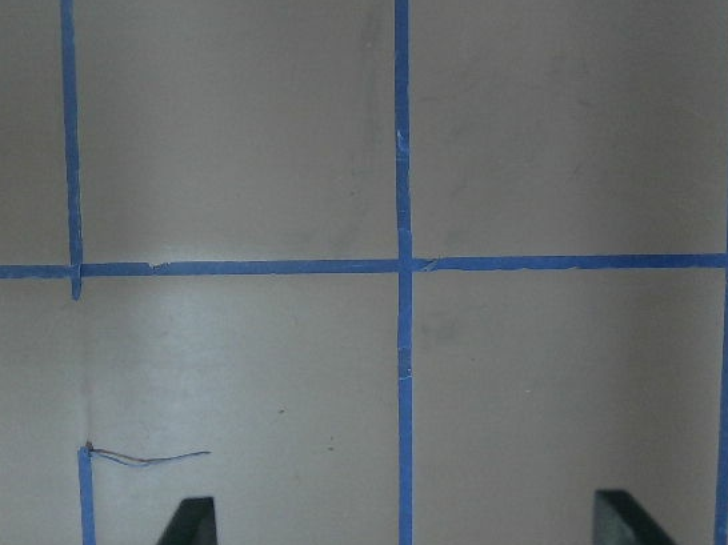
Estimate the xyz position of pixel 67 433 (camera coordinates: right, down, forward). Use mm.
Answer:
(-228, 124, 470)

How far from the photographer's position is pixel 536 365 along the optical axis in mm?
461

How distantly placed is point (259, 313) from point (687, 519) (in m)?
0.358

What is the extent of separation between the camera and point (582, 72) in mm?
446

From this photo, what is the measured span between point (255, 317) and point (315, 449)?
110 mm

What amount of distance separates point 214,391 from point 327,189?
17.4 centimetres

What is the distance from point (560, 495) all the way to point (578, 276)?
0.166m

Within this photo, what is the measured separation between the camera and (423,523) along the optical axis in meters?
0.471

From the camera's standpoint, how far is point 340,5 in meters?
0.446

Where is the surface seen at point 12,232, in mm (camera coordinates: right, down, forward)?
(-263, -30, 461)

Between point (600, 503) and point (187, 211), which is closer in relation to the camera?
point (600, 503)

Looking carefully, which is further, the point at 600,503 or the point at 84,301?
the point at 84,301

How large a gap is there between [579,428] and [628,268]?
12.4 cm

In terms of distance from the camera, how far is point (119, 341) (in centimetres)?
46.5

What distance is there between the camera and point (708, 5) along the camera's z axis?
44.1 centimetres

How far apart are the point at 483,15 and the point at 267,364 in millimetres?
298

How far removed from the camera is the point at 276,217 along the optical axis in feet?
1.499

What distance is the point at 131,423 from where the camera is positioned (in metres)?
0.469

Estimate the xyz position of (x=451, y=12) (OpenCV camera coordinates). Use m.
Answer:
(0.062, -0.185, 0.445)

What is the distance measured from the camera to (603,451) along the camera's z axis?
46.5 centimetres
